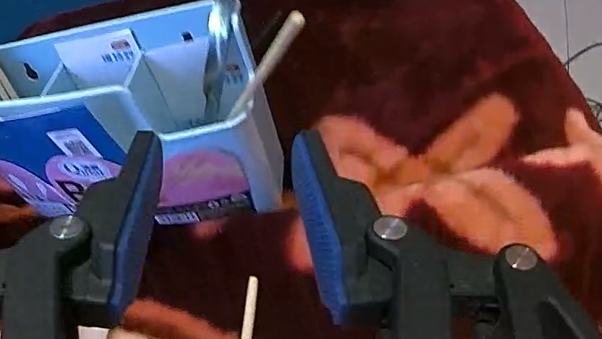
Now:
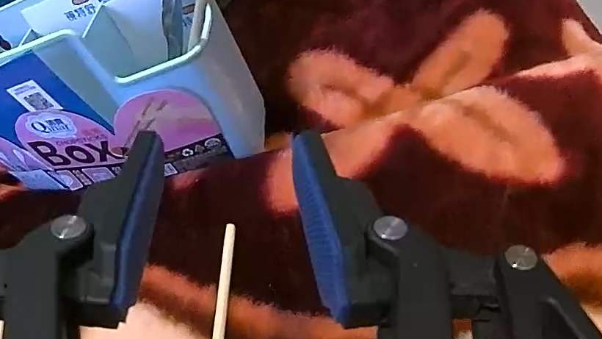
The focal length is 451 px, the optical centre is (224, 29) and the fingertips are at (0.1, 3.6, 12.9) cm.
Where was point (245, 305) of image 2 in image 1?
out of view
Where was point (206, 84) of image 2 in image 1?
[245, 147]
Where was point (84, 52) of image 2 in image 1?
[132, 109]
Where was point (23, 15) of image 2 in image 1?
[56, 49]
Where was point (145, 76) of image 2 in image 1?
[191, 136]
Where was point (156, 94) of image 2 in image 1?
[197, 153]
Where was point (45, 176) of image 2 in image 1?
[63, 208]
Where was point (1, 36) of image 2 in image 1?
[29, 66]
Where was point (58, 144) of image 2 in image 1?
[87, 185]
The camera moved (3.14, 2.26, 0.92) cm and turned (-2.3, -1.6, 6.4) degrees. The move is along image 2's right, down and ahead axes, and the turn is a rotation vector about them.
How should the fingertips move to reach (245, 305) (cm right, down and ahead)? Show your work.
Match in image 1: out of view, so can't triangulate
Depth ≈ 16.7 cm
Right of the camera ≈ 0.9 cm
Down from the camera ≈ 11.8 cm
Offset = (right, down, depth) − fingertips = (0.9, 11.8, 16.7) − (0.1, 3.6, 12.9) = (0.8, 8.2, 3.8) cm
If I closed now, would that point be between the fingertips? no
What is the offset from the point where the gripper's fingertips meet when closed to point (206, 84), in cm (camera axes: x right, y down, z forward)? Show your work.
Match in image 1: (245, 147)
Lens distortion: small
Corrected for the turn = (245, 147) rotated by (2.3, 1.6, -6.4) degrees = (269, 124)
Parallax in x = 269 − 206 = 63 px
Pixels from centre = 269 − 224 = 45 px
Depth = (focal length × move right − pixels from centre × move ahead) / parallax = (451 × 3.14 − 45 × 0.92) / 63 = (1416.14 − 41.4) / 63 = 1374.74 / 63 = 21.8 cm
Right of the camera = (x − centre x) × depth / focal length = (206 − 224) × 21.8 / 451 = -0.9 cm
Down from the camera = (y − centre y) × depth / focal length = (84 − 29) × 21.8 / 451 = 2.7 cm
Offset = (right, down, depth) − fingertips = (-0.9, 2.7, 21.8) − (0.1, 3.6, 12.9) = (-1.0, -0.9, 8.9) cm
If I closed now, would that point be between the fingertips? no
